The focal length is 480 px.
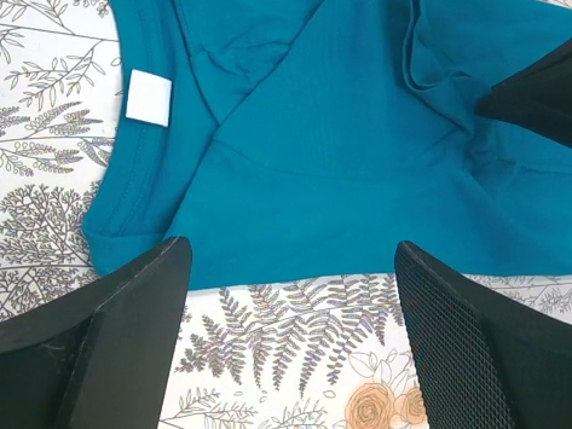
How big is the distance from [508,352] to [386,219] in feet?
0.819

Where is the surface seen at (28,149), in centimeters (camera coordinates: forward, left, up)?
(23.3, 12.7, 3.2)

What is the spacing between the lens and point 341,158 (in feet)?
0.989

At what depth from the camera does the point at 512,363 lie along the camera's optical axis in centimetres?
7.0

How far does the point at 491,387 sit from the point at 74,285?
218mm

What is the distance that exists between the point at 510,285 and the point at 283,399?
20.8cm

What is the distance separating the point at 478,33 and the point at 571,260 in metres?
0.211

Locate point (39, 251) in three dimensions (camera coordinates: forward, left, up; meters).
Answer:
(0.236, 0.122, -0.018)

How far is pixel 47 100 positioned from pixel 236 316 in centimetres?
15.4

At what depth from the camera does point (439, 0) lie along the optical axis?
0.331 m

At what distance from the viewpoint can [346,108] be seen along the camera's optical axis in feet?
0.990

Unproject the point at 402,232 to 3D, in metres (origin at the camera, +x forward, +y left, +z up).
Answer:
(0.324, -0.079, -0.012)

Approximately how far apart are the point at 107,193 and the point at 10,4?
10.4 centimetres

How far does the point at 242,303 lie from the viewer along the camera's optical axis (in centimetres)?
28.2

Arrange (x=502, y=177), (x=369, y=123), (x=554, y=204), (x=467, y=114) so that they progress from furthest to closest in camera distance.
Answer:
1. (x=554, y=204)
2. (x=502, y=177)
3. (x=467, y=114)
4. (x=369, y=123)

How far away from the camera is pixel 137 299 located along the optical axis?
0.344 feet

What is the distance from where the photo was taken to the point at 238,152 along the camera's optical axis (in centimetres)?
27.3

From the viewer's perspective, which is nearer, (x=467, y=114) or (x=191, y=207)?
(x=191, y=207)

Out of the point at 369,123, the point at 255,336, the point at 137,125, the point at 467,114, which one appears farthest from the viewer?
the point at 467,114

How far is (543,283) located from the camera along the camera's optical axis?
39.6 cm

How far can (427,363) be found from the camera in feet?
0.372

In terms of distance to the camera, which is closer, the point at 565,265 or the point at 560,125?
the point at 560,125

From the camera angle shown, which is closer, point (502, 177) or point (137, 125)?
point (137, 125)
